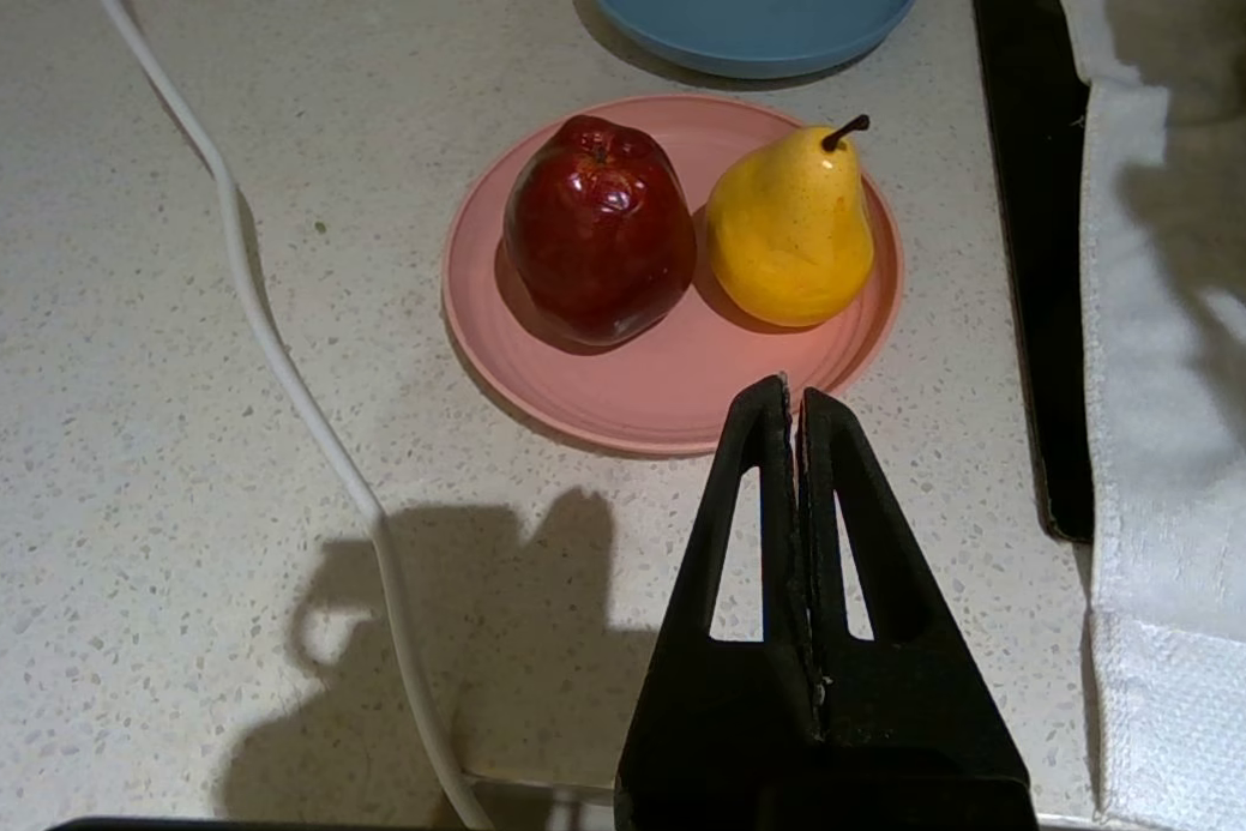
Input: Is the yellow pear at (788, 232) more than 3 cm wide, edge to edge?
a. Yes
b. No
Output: a
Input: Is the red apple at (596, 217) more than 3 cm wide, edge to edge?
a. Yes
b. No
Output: a
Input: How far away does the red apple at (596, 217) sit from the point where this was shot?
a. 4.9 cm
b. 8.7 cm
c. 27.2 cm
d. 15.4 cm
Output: c
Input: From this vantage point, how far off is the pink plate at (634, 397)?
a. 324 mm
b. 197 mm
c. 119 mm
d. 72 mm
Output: a
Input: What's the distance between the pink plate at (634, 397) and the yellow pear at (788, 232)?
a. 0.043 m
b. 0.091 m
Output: b
